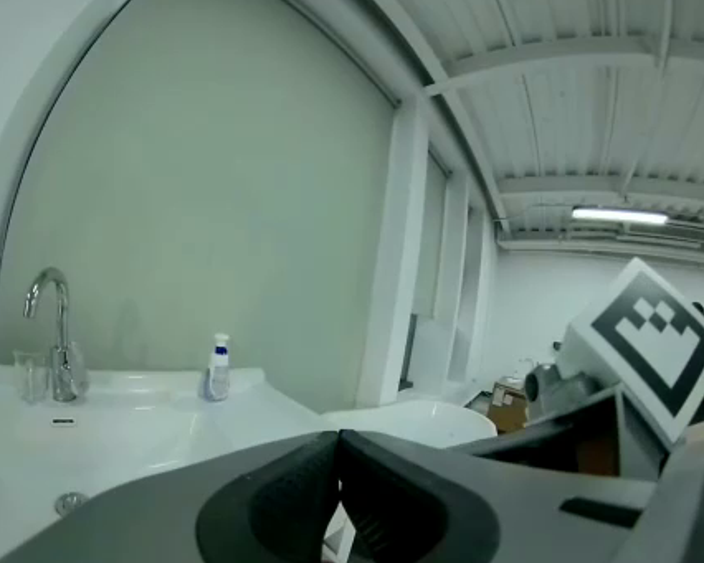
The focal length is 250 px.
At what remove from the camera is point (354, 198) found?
4.052 ft

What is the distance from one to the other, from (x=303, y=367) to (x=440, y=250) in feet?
5.35

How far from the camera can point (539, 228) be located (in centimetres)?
343.0

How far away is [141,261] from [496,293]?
4098mm

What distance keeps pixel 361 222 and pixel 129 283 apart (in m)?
1.02

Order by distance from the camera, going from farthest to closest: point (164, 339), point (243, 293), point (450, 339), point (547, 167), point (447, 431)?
point (547, 167), point (450, 339), point (447, 431), point (243, 293), point (164, 339)

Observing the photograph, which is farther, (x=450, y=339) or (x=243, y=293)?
(x=450, y=339)

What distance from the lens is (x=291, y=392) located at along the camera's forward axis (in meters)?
0.94

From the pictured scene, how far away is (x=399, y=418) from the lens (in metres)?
1.19

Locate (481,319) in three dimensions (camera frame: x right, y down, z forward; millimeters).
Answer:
(1591, 431, 2862)

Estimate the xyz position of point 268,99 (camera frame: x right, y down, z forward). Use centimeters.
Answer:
(-30.2, -70.2, 83.6)

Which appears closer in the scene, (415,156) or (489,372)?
(415,156)

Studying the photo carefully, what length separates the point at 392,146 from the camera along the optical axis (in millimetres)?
1505

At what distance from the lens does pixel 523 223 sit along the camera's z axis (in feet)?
11.29

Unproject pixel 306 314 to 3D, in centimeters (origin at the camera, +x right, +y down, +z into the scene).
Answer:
(-18.7, 13.4, 100.8)

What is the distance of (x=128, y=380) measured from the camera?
1.299ft

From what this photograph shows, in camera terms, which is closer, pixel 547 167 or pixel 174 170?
pixel 174 170

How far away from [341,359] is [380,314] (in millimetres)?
324

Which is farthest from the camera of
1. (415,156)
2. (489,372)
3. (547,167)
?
(489,372)

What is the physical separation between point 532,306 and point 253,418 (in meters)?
4.03

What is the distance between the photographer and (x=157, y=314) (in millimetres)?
574

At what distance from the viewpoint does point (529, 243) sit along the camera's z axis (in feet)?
10.81

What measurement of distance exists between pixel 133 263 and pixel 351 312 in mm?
931
